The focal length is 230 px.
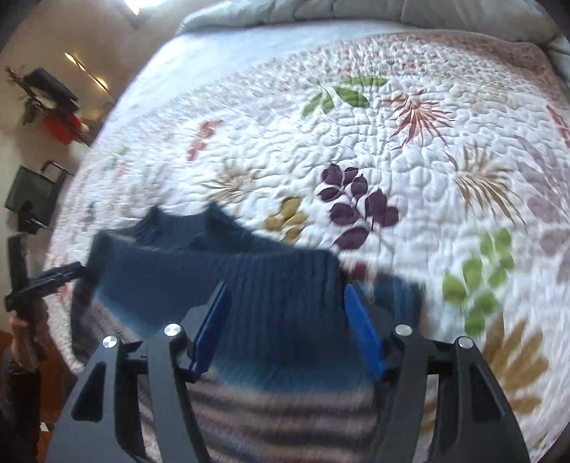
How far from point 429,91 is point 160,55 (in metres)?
1.451

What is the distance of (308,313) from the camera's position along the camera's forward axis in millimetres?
151

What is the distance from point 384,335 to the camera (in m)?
0.073

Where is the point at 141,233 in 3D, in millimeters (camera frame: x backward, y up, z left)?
(-279, -2, 203)

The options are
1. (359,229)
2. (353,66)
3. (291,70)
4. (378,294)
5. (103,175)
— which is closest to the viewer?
(378,294)

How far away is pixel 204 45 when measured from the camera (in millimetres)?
675

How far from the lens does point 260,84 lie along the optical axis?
0.348m

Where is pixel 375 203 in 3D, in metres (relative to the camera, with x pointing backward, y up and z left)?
(-0.186, 0.024, -0.078)

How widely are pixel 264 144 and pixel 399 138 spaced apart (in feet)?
0.528

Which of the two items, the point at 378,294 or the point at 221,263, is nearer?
the point at 378,294

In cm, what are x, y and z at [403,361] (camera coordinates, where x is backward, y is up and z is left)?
(-5.8, -4.2, -3.8)

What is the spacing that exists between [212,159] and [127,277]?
19.6 centimetres

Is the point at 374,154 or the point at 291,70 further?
the point at 291,70

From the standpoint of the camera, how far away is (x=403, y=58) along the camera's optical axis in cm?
23.8

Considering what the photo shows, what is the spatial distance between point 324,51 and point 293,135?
23.4 centimetres

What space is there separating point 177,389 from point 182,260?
168 mm

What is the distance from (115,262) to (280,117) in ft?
0.979

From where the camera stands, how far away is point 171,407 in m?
0.041

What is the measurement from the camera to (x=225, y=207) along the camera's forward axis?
0.826ft

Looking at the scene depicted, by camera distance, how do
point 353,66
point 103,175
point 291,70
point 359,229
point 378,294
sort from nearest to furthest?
point 378,294, point 359,229, point 353,66, point 291,70, point 103,175

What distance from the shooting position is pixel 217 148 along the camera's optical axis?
30.8 centimetres

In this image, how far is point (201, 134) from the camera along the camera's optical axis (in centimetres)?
34.8

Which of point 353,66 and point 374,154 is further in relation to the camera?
point 353,66
